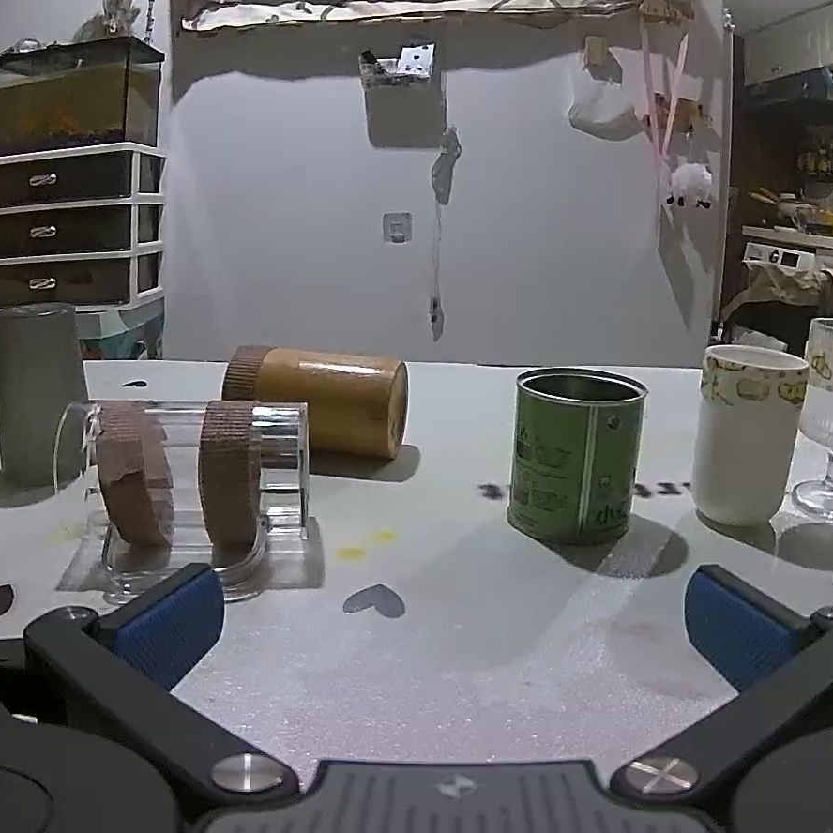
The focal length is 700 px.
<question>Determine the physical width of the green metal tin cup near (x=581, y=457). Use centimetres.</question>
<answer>Around 7.0 centimetres</answer>
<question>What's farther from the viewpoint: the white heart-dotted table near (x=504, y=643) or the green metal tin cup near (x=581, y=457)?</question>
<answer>The green metal tin cup</answer>
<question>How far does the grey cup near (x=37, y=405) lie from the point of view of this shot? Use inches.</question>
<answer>Around 15.9 inches</answer>
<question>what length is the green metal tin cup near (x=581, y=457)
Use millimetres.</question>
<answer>Around 104 millimetres</answer>
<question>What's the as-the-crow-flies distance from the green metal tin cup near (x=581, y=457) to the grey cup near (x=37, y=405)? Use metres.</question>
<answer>Around 0.344 metres</answer>
